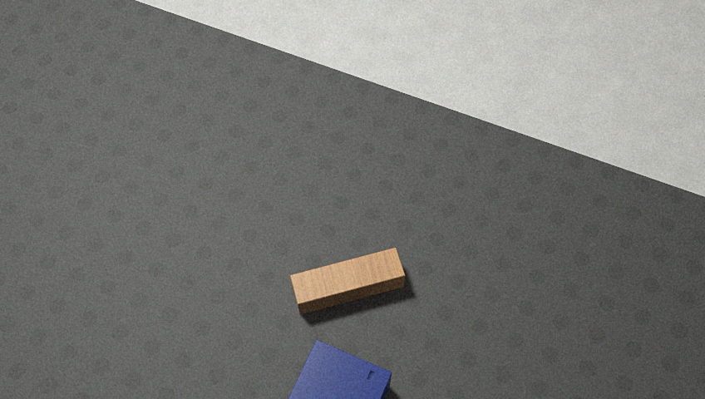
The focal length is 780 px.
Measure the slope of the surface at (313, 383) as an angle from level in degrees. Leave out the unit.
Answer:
0
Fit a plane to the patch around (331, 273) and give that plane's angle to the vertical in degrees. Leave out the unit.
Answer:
90
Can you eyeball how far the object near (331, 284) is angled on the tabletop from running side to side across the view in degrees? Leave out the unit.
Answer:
16
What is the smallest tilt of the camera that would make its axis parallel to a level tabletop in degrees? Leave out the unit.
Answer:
63
